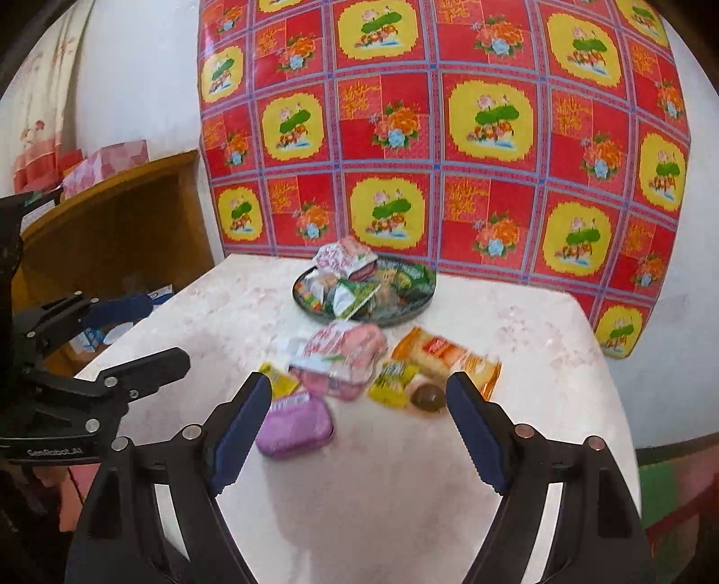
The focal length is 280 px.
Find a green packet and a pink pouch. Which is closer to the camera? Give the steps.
Green packet: pixel (415, 282), depth: about 29.3 cm
Pink pouch: pixel (298, 422), depth: about 17.7 cm
Depths: 17.7 < 29.3
Answer: pink pouch
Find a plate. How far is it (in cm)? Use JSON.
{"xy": [408, 311], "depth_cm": 29.4}
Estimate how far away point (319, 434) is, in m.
0.172
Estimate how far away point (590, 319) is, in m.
0.348
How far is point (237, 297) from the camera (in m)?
0.369
